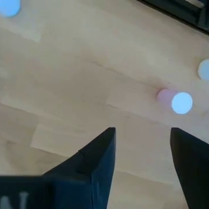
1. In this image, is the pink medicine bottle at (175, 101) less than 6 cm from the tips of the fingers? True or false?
false
